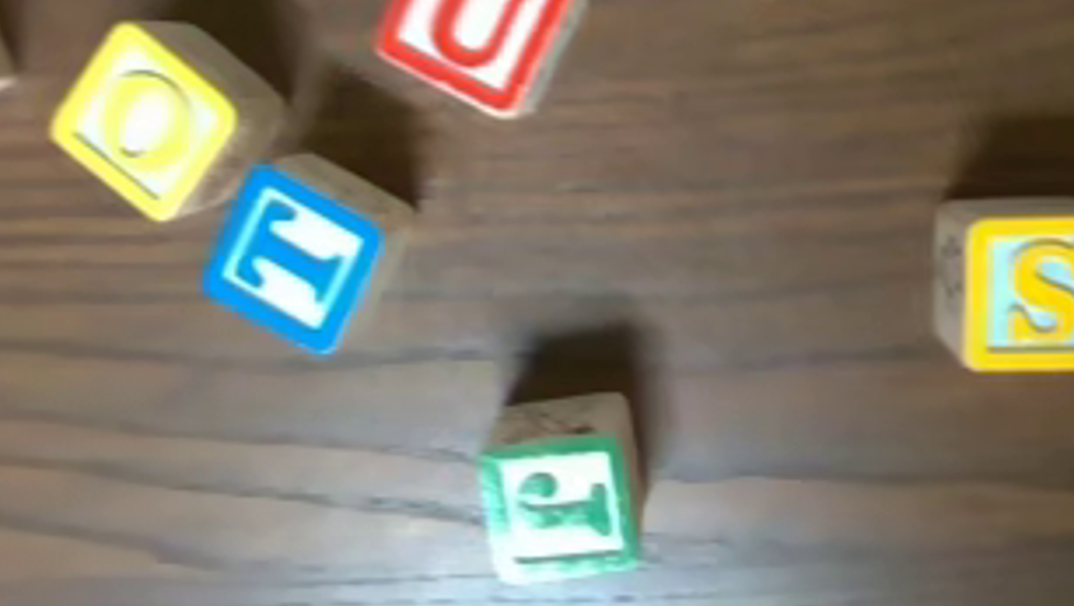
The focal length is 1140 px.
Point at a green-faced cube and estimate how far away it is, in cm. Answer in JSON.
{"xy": [561, 464], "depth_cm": 23.6}
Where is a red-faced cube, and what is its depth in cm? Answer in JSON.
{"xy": [491, 5], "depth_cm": 21.7}
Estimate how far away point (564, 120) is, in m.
0.250
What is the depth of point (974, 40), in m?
0.239
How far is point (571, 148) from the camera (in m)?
0.251
